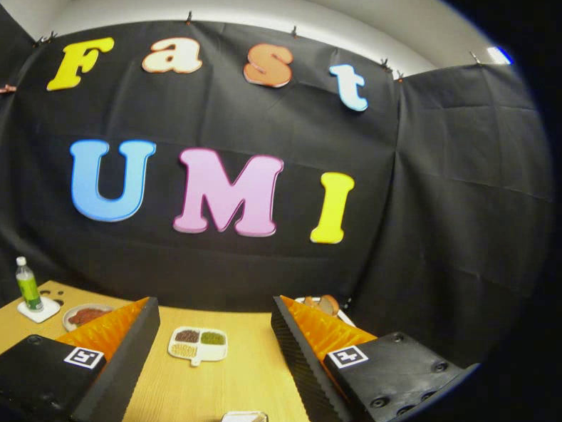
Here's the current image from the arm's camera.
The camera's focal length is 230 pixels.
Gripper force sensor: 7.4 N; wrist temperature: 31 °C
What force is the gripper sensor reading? 7.4 N
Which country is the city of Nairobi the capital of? Kenya
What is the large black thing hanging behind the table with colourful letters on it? It is a black cloth or curtain hung up as a backdrop.
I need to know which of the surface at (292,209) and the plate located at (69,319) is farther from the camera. the surface at (292,209)
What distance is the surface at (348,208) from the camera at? 96.1 centimeters
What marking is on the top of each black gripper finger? Each finger has a square black-and-white marker, like a fiducial tag.
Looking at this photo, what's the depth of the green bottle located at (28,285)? 32.4 centimeters
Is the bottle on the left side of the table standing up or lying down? The bottle is standing upright.
